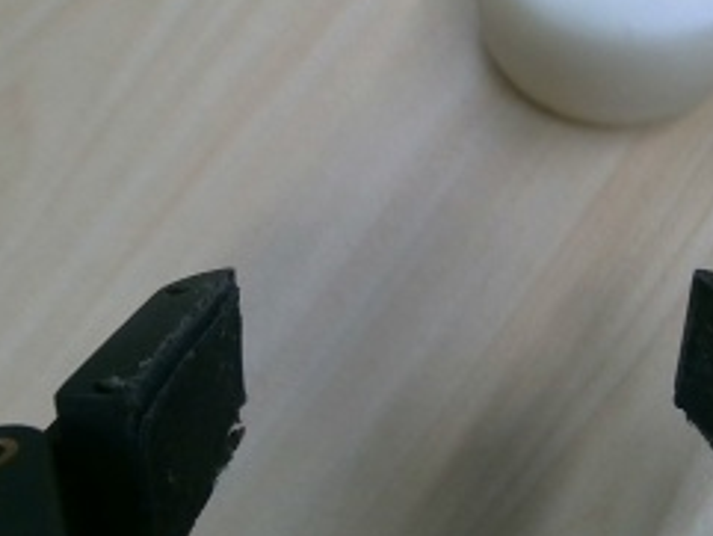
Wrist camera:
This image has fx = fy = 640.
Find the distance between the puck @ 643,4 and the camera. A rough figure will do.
About 11 cm.

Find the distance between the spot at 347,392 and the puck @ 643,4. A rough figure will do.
About 10 cm.

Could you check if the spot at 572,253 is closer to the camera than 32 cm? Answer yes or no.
Yes.

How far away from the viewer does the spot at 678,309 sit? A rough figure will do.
About 13 cm.

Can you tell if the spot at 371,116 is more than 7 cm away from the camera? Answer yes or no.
Yes.

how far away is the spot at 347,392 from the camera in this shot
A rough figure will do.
About 14 cm.

